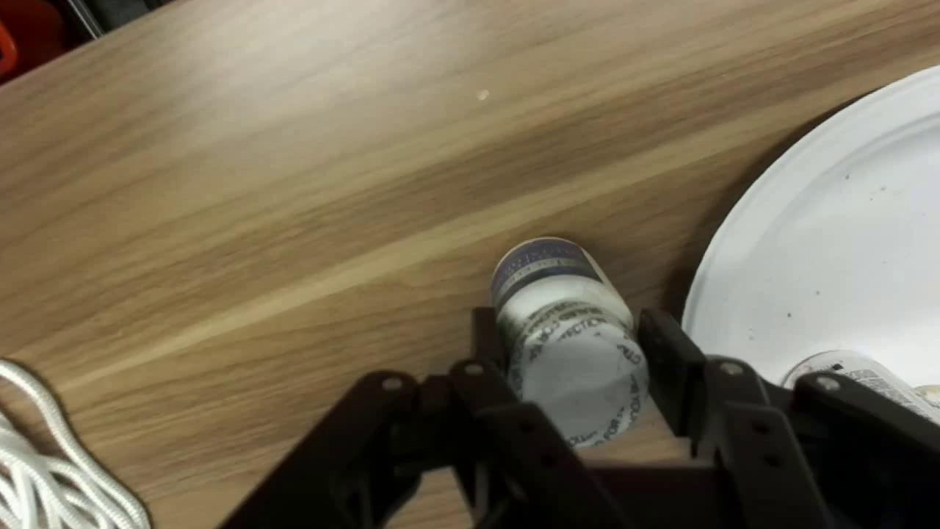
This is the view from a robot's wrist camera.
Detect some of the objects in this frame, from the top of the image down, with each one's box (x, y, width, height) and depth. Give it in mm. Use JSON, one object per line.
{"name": "red plastic object", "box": [0, 0, 67, 83], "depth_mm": 1030}
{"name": "white plate", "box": [683, 67, 257, 319], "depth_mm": 222}
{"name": "white rope", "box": [0, 360, 151, 169], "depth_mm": 275}

